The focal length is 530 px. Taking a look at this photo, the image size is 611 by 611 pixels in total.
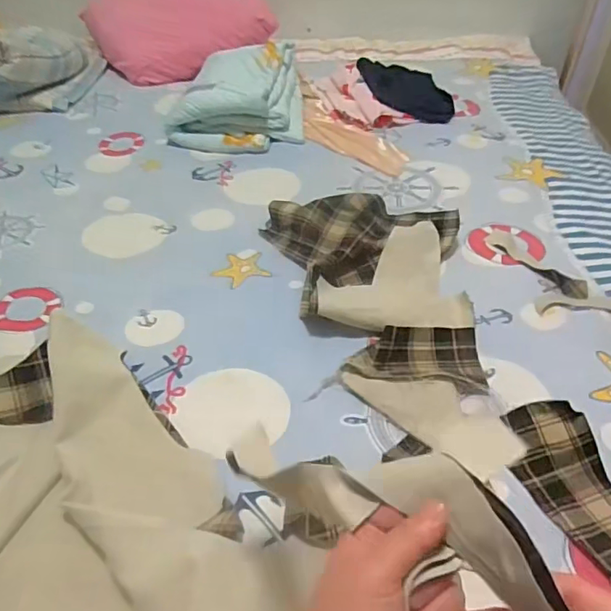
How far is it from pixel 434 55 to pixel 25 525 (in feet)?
5.45

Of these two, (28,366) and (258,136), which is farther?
(258,136)

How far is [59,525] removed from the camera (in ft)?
2.03

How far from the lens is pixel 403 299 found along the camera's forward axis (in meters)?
0.82

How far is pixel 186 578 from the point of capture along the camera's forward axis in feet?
1.65

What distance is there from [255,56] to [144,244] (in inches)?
27.33

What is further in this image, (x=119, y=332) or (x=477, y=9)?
(x=477, y=9)

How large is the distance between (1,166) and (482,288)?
3.487ft

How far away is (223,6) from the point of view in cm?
149.5

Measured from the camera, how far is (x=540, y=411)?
64.9 centimetres

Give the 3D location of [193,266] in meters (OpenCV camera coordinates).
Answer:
(-0.195, -0.068, 0.915)

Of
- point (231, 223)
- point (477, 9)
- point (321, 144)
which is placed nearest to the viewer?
point (231, 223)

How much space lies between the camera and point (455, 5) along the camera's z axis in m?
1.83

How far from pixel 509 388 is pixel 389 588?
51.4 cm

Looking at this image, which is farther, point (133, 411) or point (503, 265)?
point (503, 265)

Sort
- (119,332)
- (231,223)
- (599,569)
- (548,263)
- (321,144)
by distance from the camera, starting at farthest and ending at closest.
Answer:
(321,144) → (231,223) → (548,263) → (119,332) → (599,569)

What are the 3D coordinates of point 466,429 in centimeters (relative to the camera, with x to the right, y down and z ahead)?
(21.0, 16.3, 68.7)

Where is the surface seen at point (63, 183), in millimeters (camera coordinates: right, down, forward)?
(-519, -261, 1128)

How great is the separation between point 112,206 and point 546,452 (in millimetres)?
879

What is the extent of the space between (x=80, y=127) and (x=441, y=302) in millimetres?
1013

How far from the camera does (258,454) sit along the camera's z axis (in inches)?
19.05

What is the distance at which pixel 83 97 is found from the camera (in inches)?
56.30

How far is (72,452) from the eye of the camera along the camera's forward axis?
0.64 meters
